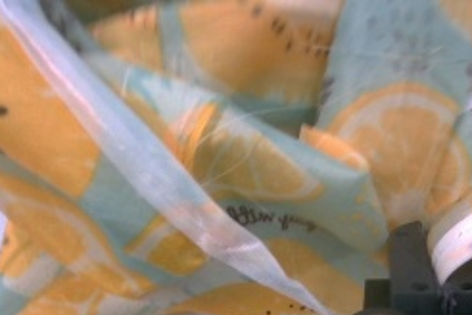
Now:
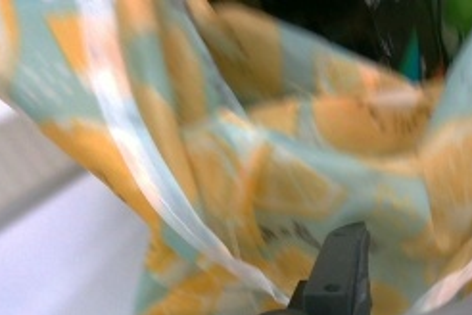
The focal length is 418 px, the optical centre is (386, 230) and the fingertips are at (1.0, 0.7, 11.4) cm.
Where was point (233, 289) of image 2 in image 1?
[118, 289]
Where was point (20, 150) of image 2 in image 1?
out of view
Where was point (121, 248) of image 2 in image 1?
out of view
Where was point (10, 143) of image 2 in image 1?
out of view
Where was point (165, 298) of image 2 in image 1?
[22, 311]
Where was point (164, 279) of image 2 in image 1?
[20, 285]
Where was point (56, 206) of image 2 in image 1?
out of view
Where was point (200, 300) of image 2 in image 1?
[74, 309]
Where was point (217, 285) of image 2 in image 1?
[99, 286]
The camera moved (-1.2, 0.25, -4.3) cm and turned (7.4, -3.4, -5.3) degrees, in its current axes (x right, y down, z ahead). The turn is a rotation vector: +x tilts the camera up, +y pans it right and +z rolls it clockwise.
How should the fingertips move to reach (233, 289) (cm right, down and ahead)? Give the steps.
In image 1: (118, 289)
Lens distortion: small
Without the rotation = (118, 289) rotated by (-7.4, 3.4, 5.3) degrees = (140, 318)
Parallax in x = 140 - 233 = -93 px
Pixels from centre = 140 - 386 = -246 px
Depth = (focal length * move right - pixels from centre * move ahead) / parallax = (418 * (-1.2) - (-246) * (-4.3)) / (-93) = (-501.6 - 1057.8) / (-93) = -1559.4 / (-93) = 16.8 cm
Right of the camera = (x - centre x) * depth / focal length = (233 - 386) * 16.8 / 418 = -6.1 cm
Down from the camera = (y - centre y) * depth / focal length = (289 - 230) * 16.8 / 418 = 2.4 cm
From the fingertips = (right, down, depth) - fingertips = (-6.1, 2.4, 16.8) - (1.0, 0.7, 11.4) = (-7.1, 1.7, 5.4) cm
Between the fingers? no
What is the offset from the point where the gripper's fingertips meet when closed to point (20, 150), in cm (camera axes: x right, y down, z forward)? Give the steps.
In image 1: out of view, so can't triangulate
Depth ~ 19.3 cm
Right of the camera ~ -17.1 cm
Down from the camera ~ -3.7 cm
From the fingertips = (right, down, depth) - fingertips = (-17.1, -3.7, 19.3) - (1.0, 0.7, 11.4) = (-18.1, -4.4, 7.9) cm
Between the fingers? no
